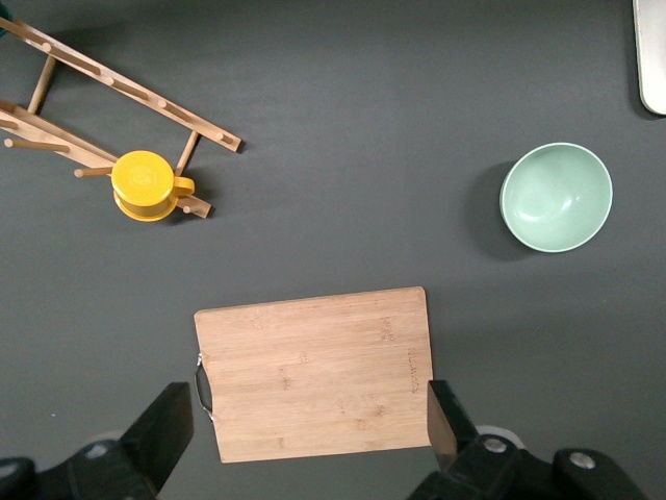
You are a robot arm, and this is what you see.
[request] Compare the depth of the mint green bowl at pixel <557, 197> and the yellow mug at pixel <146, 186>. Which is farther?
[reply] The mint green bowl.
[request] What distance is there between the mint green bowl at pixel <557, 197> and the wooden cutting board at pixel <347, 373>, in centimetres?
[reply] 37.7 cm.
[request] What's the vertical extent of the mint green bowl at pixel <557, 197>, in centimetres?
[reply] 4.8 cm.
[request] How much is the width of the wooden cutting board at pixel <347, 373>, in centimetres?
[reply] 32.2 cm.
